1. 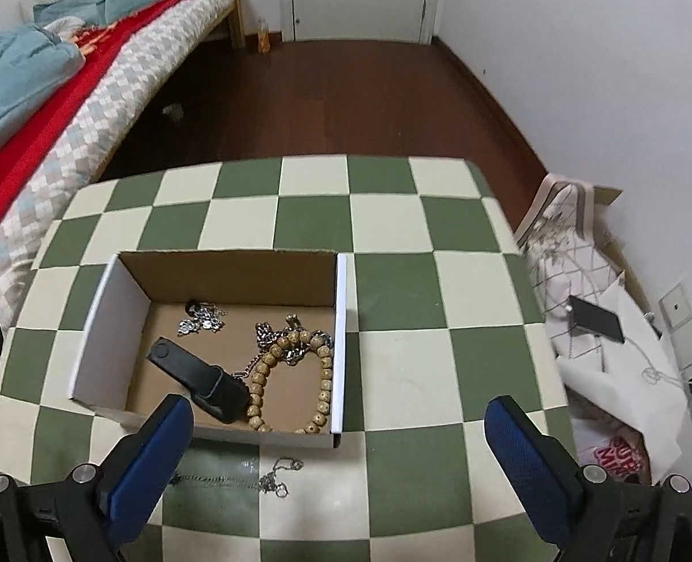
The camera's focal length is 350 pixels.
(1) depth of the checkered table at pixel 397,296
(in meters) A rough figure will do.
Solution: Looks like 0.30 m.
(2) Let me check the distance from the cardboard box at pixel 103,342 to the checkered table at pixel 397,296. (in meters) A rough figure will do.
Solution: Roughly 0.24 m in a straight line.
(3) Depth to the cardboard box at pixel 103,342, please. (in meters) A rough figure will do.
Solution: 0.21 m.
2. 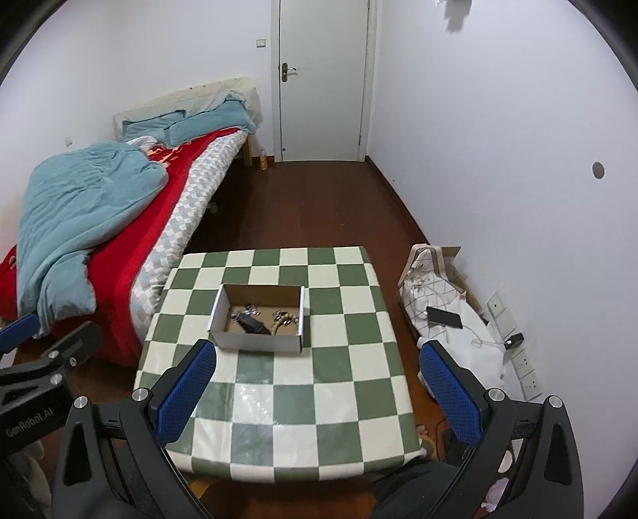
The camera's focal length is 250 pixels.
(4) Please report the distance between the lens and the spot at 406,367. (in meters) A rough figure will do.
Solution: It's 0.89 m away.
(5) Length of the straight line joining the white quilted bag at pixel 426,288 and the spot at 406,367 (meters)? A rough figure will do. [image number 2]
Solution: Around 0.33 m.
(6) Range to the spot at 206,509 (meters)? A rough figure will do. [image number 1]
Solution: Maybe 0.20 m.
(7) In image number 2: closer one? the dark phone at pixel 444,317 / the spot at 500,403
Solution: The spot at 500,403, I think.
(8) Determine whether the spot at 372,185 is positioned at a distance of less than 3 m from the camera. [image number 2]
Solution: Yep.
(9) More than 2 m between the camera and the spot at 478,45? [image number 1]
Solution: Nope.
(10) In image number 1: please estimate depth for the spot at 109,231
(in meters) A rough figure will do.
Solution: The spot at 109,231 sits about 0.34 m away.
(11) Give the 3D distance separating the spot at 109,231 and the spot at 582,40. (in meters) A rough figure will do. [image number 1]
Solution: Approximately 1.23 m.
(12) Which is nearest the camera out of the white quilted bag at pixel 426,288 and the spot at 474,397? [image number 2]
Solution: The spot at 474,397, it seems.
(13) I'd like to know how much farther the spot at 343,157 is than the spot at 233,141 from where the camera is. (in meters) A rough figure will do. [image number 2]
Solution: Depth difference is 0.88 m.
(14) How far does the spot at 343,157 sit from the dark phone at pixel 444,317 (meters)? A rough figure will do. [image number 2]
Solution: approx 2.08 m
